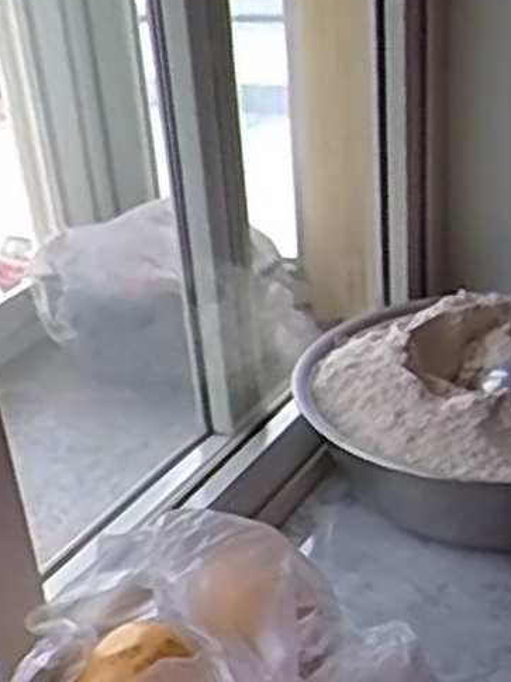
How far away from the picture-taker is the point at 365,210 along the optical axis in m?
1.283

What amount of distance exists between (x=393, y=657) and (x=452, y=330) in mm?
422

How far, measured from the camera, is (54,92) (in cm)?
140.6

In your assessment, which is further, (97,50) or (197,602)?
(97,50)

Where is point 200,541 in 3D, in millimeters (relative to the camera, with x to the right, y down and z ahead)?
(-31, 114, 599)

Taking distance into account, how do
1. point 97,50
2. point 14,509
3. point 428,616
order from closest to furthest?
1. point 14,509
2. point 428,616
3. point 97,50

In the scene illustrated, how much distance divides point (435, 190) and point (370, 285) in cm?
13.1

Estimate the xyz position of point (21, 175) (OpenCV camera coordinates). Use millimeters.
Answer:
(-309, -213, 1468)

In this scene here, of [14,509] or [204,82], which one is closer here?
[14,509]

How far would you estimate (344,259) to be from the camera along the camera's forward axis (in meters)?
1.356

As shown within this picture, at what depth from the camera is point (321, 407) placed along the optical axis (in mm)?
951

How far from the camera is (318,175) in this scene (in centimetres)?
135.3

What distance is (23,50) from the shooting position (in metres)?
1.379

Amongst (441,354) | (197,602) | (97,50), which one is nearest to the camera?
(197,602)

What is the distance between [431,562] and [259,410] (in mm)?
220

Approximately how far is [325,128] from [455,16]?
0.213 m

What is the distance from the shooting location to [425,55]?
1.159 metres

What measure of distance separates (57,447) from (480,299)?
466 millimetres

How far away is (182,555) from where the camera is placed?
1.917ft

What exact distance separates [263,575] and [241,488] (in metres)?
0.392

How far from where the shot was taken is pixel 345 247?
1.347m

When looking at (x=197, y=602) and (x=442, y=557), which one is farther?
(x=442, y=557)

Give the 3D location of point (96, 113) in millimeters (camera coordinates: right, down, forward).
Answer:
(-210, -292, 1478)
